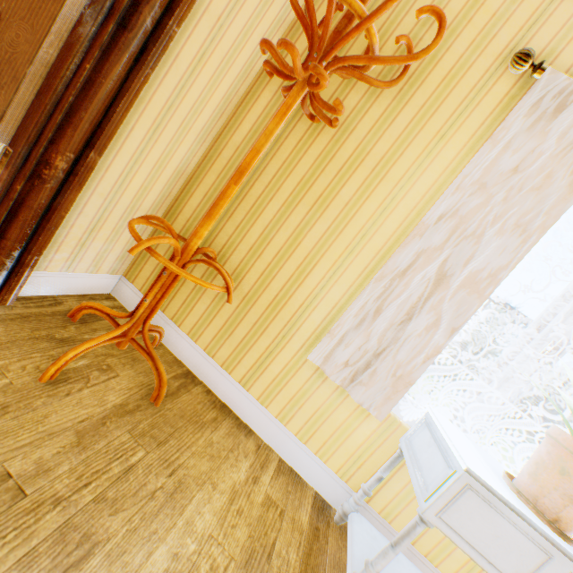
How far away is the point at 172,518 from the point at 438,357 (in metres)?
72.5

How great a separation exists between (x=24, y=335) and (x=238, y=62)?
6.02ft

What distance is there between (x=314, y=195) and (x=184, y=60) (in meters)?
0.94

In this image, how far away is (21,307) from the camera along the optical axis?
4.82ft

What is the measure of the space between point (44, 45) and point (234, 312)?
1.45 meters

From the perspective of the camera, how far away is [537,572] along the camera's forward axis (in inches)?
37.9

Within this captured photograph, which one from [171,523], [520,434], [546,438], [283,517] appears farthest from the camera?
[520,434]

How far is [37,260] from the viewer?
4.57 ft

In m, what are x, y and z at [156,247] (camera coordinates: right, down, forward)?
(-0.91, -0.27, 2.01)

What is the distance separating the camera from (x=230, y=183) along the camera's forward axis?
1.38 metres

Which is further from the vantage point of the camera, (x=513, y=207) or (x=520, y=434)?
(x=520, y=434)

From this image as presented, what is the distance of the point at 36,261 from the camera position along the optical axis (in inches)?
54.8

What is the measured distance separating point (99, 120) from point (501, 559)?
7.52 feet

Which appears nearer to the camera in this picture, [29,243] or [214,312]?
[29,243]

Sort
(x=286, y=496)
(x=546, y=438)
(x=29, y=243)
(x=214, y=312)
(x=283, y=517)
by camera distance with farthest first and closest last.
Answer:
(x=214, y=312)
(x=286, y=496)
(x=283, y=517)
(x=29, y=243)
(x=546, y=438)

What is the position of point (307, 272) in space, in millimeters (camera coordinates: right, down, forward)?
(130, -86, 1771)

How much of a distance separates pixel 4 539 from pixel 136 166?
5.15ft

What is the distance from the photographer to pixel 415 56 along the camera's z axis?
1.21m

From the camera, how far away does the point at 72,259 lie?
5.39 feet

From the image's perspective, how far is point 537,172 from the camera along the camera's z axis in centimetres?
139

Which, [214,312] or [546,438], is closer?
[546,438]

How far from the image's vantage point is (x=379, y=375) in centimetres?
155

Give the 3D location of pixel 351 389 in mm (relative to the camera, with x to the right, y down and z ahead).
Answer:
(366, 583, 1615)
